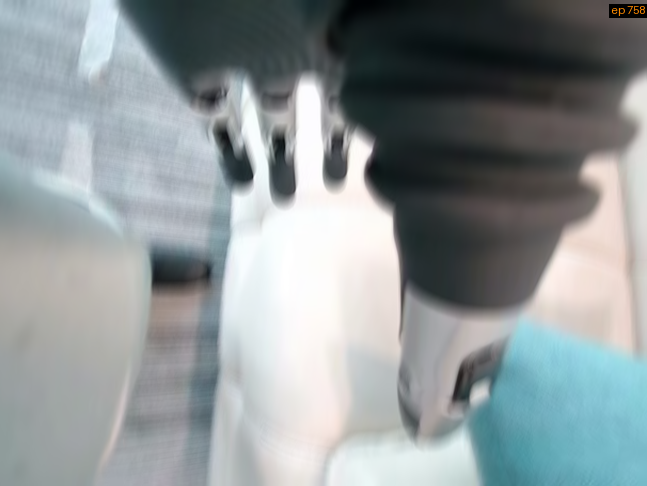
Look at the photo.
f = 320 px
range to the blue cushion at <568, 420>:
133 mm
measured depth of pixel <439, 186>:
48 mm
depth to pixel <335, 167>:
178 mm
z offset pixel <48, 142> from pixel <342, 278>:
269 mm
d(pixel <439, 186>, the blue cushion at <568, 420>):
150 mm
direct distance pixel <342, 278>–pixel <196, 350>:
410 mm
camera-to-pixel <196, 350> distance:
560 mm
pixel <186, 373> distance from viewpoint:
547 mm
